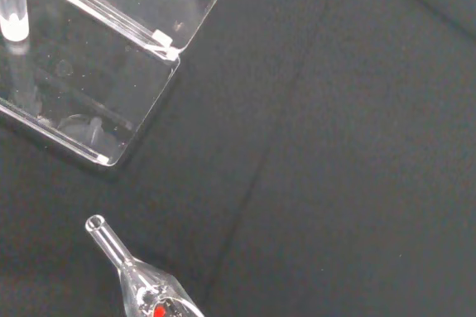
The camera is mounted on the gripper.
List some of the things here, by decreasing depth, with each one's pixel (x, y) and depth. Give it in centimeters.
- clear plastic tube: [96, 226], 31.8 cm
- clear glass funnel: [148, 290], 31.2 cm

